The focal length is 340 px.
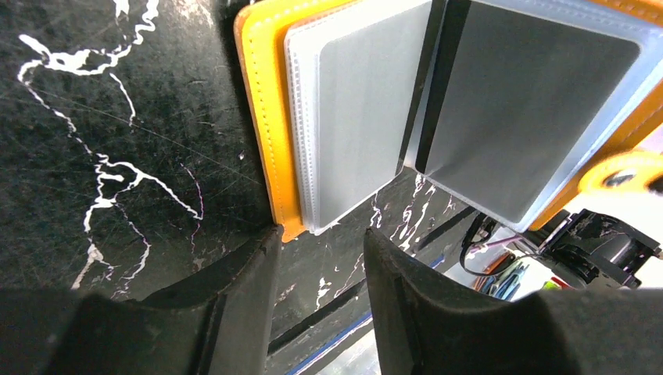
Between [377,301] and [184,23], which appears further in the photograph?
[377,301]

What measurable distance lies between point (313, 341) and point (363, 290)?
0.062 metres

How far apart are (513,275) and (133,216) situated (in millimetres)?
856

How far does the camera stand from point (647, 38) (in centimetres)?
8.3

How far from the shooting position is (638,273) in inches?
14.07

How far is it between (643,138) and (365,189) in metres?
0.095

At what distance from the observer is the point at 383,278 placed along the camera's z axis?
9.4cm

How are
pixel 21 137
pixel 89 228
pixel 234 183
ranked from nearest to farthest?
pixel 21 137 < pixel 89 228 < pixel 234 183

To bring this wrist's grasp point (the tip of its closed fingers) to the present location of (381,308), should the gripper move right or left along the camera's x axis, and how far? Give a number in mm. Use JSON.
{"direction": "right", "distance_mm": 19}

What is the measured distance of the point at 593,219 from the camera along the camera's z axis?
40.1 cm

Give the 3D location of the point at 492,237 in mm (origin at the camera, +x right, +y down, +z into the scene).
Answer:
(252, 71, 509)

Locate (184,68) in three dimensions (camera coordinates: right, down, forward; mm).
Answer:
(-35, -30, 83)

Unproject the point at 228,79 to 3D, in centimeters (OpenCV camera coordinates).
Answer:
(-2.6, -3.1, 9.2)

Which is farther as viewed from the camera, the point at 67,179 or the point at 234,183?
the point at 234,183

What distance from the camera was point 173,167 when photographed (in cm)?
9.8

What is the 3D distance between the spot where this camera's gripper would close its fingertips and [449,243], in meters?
0.289

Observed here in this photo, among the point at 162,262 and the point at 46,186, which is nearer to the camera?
the point at 46,186

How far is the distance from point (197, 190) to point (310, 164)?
0.125ft

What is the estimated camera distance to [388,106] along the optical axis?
0.123 meters

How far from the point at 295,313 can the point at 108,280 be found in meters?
0.138

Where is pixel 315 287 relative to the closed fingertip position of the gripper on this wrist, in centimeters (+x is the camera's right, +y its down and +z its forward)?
(-0.4, 4.5, 6.9)

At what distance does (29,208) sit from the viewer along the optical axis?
8.0 cm

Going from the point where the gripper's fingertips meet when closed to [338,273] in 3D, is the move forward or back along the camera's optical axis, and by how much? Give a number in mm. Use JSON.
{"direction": "forward", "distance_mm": 83}

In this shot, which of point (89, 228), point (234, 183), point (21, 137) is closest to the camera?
point (21, 137)

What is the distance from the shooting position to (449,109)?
5.18 inches

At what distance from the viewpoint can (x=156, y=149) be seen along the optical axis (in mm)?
92

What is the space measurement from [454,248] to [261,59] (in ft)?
1.322
